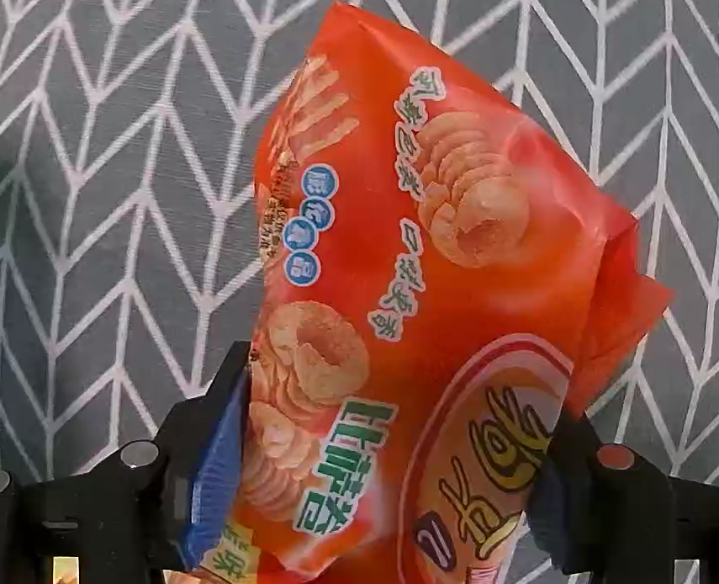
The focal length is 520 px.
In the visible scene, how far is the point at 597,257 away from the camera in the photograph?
0.082 m

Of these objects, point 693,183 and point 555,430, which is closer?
point 555,430

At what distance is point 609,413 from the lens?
13.9cm

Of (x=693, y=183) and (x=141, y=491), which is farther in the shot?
(x=693, y=183)

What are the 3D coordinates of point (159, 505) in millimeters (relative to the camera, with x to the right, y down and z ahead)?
(-32, 34, 73)

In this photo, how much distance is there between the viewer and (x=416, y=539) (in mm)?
93

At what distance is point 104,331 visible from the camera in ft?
0.471

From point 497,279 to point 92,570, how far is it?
7.6 cm

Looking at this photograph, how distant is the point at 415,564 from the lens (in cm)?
9.4

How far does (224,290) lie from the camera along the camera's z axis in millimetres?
141

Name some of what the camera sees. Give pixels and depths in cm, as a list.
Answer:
- orange cracker bag (441, 289): 8.7 cm
- tablecloth (145, 36): 13.8 cm

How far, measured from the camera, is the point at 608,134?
134 millimetres

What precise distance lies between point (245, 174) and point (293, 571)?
0.102 metres

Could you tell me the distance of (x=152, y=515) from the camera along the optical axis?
0.071m

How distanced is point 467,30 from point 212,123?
7.9 centimetres

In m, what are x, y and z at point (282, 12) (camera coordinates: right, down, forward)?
(-0.024, -0.081, 0.136)

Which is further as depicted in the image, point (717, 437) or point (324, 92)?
point (717, 437)
